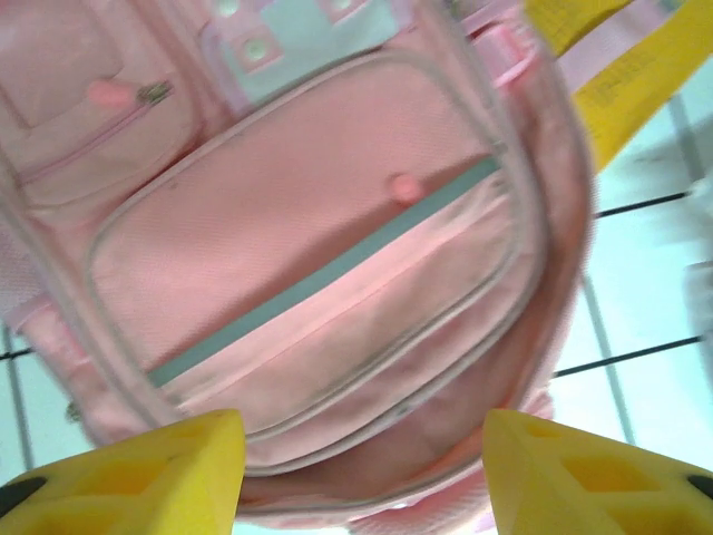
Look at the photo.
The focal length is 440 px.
Input: Right or left — which way should the gripper go to back away from the backpack at column 305, row 214?
Output: Right
Input: Which object is farther from the gripper's fingertips in 3D space, the smooth grey strip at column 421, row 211 or the zip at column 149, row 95?
Output: The zip
Input: In the image, does the zip appear up or down from the backpack at column 305, row 214?
Output: Up
